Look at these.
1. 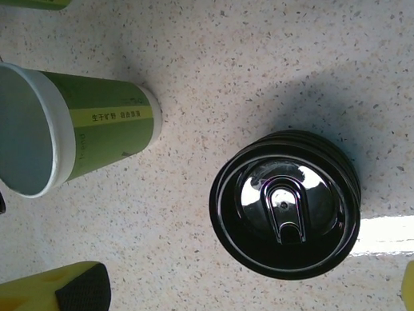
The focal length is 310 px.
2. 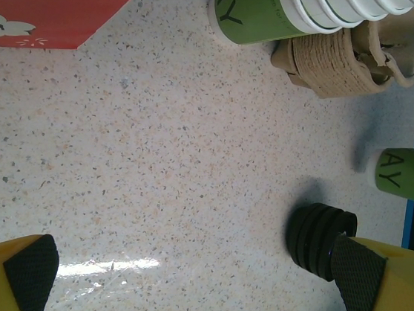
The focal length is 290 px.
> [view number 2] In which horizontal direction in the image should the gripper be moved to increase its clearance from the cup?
Left.
